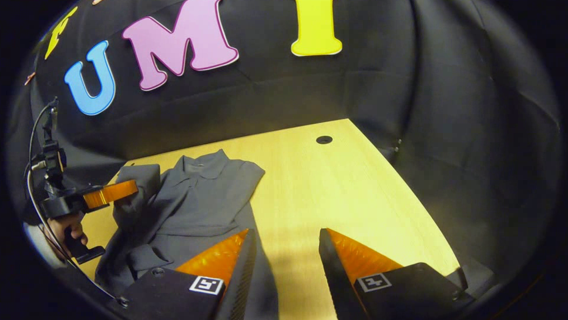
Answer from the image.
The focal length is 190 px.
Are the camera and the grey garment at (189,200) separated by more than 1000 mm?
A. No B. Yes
A
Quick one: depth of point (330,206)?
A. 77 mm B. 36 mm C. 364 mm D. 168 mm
C
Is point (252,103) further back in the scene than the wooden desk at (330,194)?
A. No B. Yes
B
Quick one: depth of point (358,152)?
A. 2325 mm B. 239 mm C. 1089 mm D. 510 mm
D
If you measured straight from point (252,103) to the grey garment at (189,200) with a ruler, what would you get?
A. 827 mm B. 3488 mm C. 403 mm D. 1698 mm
C
